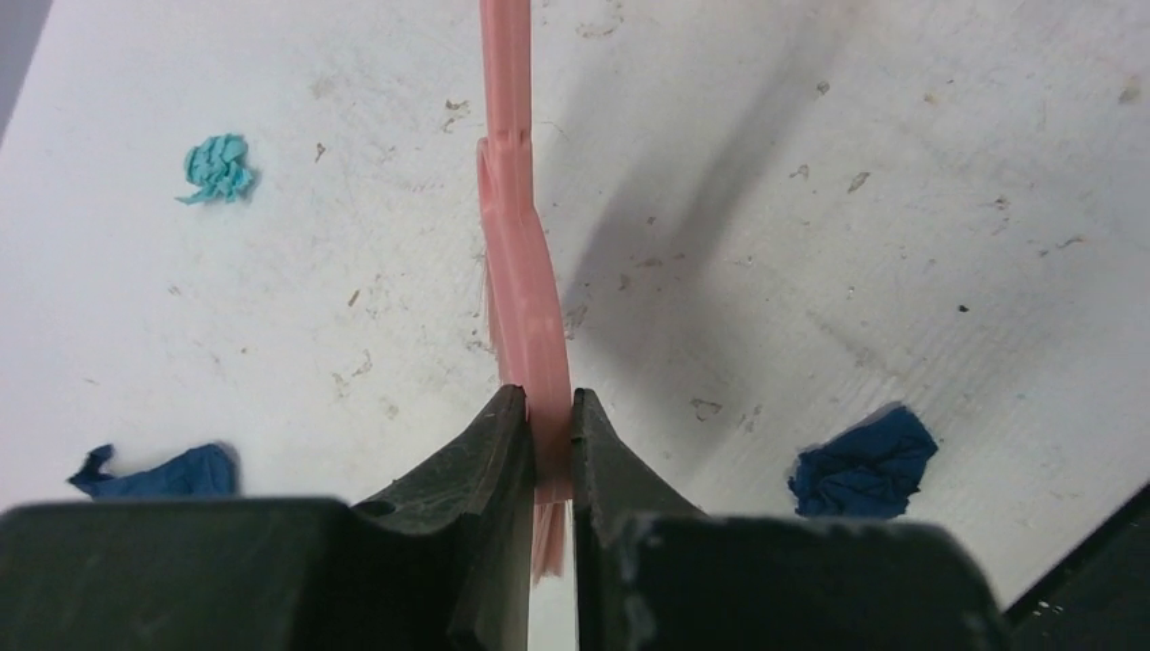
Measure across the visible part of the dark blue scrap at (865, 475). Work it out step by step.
Actual size ≈ 6.3 cm
Endpoints: (796, 509), (934, 443)
Size in the image = sqrt((934 - 796)^2 + (509 - 443)^2) = 153 px
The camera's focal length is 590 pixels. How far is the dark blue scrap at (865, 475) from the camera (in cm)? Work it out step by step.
Distance from the camera = focal length * actual size / size in the image = 590 * 6.3 / 153 = 24.3 cm
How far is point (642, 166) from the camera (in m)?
0.288
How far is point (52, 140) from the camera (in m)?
0.443
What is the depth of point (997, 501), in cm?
24.3
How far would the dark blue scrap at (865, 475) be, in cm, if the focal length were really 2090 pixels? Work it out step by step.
Distance from the camera = focal length * actual size / size in the image = 2090 * 6.3 / 153 = 86.1 cm
